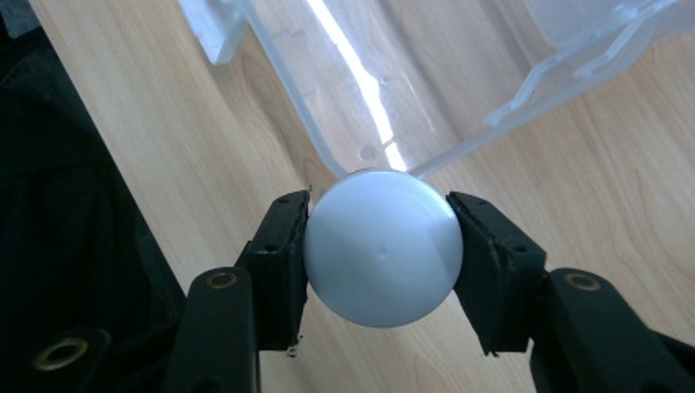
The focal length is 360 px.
1. Ranking point 236,140 and point 412,205 by distance from the camera, which comes out farther?
point 236,140
2. Is point 481,251 in front of point 400,140, as seen from the camera? (Y/N)
Y
3. Point 513,182 is how far from the camera (mm)? Digits only.
279
4. is point 159,35 closer than 200mm to the camera
(Y/N)
N
5. Depth reading at point 597,171 (mm)? Digits only.
280
6. How far would I have to move to get from point 236,140 to point 400,140 in a straight line (mm)? Digits only.
129
